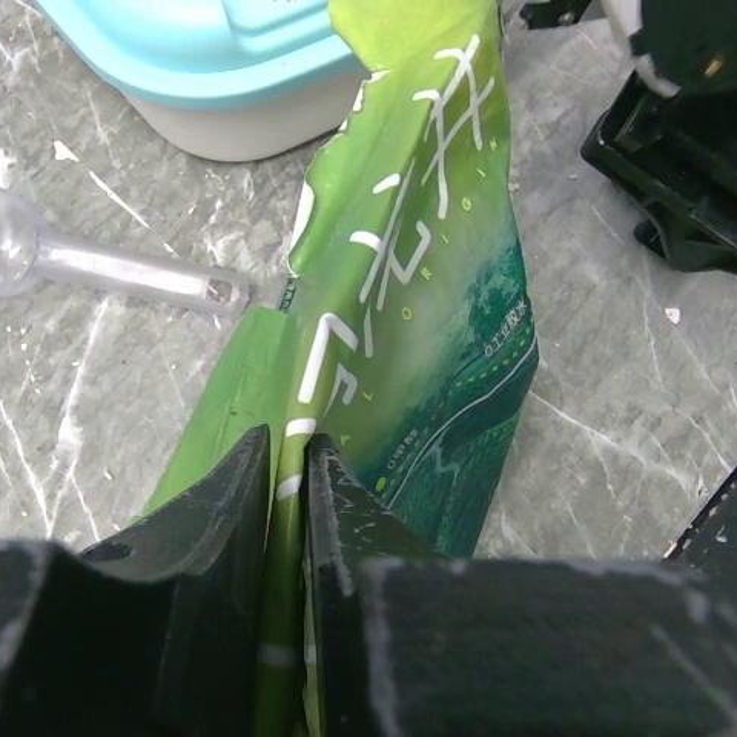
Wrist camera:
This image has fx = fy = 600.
lateral delta fingertips to the green bag at (396, 349)
Right: 0.029 m
Must the end effector translate rightward to align with the litter box at (240, 80)? Yes or no?
No
Please estimate how far the green bag at (396, 349) lies ahead of the gripper tips along its pointing axis.
Approx. 0.033 m
